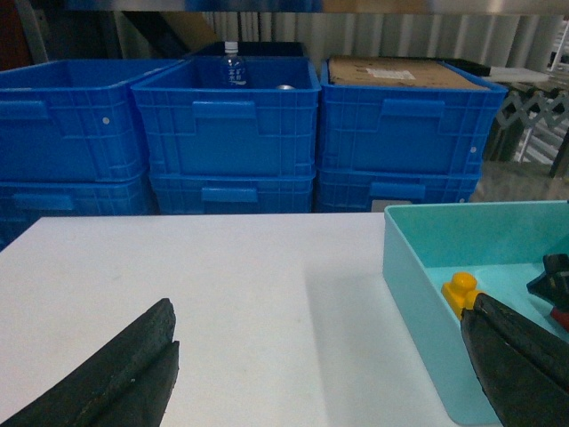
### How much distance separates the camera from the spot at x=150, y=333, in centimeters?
8.8cm

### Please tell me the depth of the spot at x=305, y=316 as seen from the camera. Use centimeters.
43.5cm

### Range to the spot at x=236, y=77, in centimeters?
86.9cm

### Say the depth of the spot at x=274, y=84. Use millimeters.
956mm

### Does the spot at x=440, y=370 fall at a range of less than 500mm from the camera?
yes

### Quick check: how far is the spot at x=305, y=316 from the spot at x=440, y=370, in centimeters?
16.1cm

